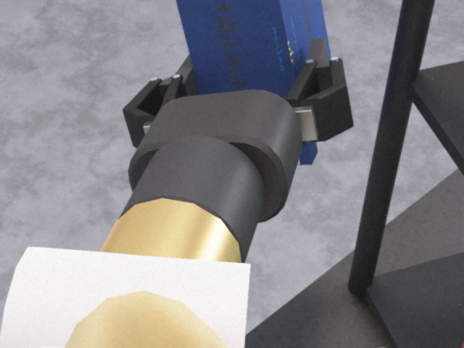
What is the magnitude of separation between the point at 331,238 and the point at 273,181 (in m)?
1.240

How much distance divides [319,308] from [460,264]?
12.7cm

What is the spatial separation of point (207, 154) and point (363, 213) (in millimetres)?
292

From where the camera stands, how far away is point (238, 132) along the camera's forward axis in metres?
0.502

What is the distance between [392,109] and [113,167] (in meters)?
1.218

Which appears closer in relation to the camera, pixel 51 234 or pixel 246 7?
pixel 246 7

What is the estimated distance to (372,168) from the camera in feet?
2.338

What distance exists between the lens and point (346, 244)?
1723 millimetres

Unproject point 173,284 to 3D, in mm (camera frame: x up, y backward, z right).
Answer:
(-43, -380, -23)

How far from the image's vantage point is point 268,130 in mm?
509

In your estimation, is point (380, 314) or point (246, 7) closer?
point (246, 7)

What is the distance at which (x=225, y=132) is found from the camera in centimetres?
50.4

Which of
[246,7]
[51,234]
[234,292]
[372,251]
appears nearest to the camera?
[234,292]

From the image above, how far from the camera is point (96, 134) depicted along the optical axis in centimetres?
189.3

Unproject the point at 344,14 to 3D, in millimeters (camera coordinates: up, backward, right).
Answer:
(352, -2177, 248)

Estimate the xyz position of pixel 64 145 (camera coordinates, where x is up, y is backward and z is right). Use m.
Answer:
(0.054, -1.870, -0.318)

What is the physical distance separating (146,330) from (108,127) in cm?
161.0

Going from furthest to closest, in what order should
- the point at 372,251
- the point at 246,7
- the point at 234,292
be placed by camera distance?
the point at 372,251
the point at 246,7
the point at 234,292

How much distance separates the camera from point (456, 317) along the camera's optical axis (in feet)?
2.593

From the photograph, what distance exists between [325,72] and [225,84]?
0.073 m

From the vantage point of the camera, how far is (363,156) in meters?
1.873

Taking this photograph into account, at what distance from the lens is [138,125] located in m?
0.581
